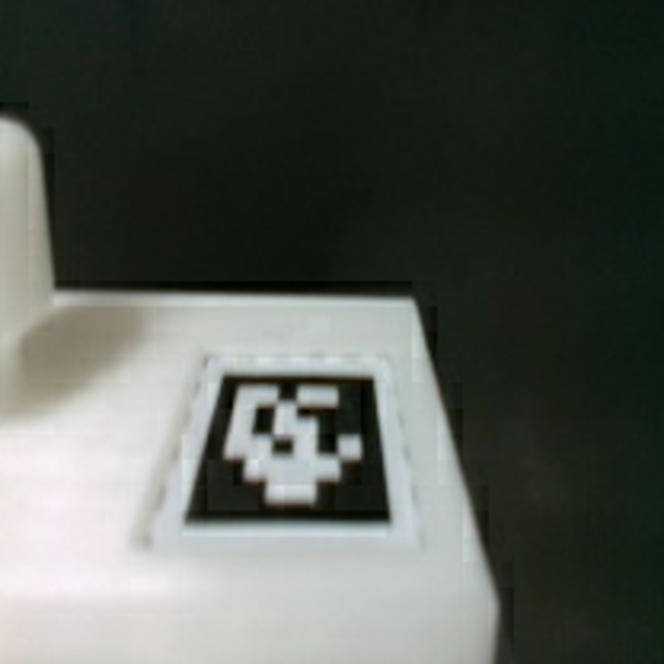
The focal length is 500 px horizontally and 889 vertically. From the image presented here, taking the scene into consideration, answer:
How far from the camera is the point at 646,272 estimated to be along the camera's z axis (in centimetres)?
13.3

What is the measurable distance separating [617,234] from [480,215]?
3.6 centimetres

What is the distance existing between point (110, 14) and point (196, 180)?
0.095ft

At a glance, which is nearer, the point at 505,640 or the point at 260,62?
the point at 260,62

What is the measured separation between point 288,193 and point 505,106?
56 millimetres

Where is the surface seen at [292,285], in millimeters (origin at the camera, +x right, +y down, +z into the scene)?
(-11, -7, 136)

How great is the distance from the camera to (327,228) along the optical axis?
132 mm

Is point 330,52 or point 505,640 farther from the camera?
point 505,640

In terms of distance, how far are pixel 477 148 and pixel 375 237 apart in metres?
0.029

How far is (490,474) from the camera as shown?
0.146 m

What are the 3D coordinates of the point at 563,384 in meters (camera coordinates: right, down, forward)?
(0.065, 0.008, 0.140)

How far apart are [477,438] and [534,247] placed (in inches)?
1.34

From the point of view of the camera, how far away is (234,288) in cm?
13.7

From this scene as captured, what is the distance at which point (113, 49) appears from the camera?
12.3 centimetres

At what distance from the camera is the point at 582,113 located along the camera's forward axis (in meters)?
0.125

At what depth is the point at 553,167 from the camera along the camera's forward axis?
0.128 m

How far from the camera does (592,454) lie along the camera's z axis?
14.4 centimetres

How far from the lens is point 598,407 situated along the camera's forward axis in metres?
0.142

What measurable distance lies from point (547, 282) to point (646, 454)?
1.73 inches

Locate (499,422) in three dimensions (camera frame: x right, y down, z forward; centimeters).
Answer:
(4.8, 1.5, 14.3)
